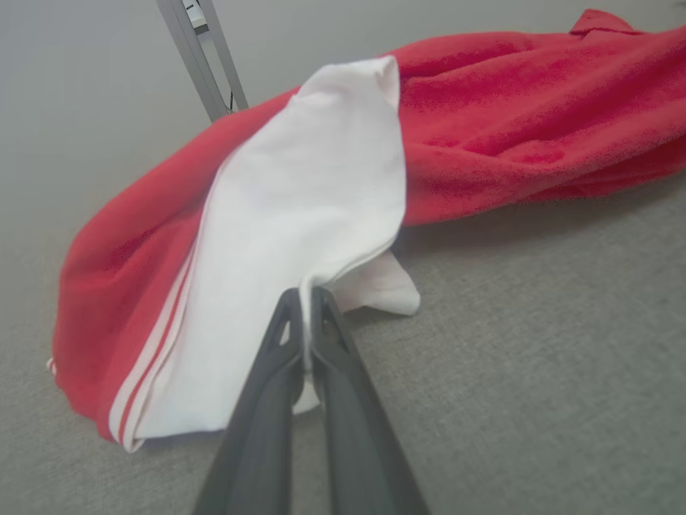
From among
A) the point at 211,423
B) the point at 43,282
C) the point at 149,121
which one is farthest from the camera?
the point at 149,121

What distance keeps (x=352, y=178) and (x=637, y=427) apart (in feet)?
0.40

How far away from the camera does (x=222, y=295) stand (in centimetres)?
11.3

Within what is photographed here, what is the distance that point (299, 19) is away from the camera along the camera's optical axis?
0.54m

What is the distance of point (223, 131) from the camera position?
5.16 inches

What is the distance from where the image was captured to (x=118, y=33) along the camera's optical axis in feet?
1.47

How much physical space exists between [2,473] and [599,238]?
0.887 ft

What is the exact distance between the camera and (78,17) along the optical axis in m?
0.42

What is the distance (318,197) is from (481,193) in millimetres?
62

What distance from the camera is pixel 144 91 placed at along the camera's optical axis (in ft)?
1.66

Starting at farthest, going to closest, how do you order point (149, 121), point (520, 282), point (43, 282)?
point (149, 121) > point (43, 282) > point (520, 282)

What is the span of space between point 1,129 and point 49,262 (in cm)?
41.2

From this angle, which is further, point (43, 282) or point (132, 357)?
point (43, 282)

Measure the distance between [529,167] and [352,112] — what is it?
0.07m

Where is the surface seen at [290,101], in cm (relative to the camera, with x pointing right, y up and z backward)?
(-1.9, 5.6, -12.5)

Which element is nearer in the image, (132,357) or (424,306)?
(132,357)

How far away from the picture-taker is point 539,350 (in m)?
0.13

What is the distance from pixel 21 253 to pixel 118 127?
1.168ft

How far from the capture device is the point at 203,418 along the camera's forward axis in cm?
11.0

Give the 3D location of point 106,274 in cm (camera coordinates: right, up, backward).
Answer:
(-8.8, -0.7, -12.4)

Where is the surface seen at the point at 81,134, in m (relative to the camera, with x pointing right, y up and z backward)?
(-0.402, 0.189, -0.502)

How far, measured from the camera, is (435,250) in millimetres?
169

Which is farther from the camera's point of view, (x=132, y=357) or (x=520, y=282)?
(x=520, y=282)
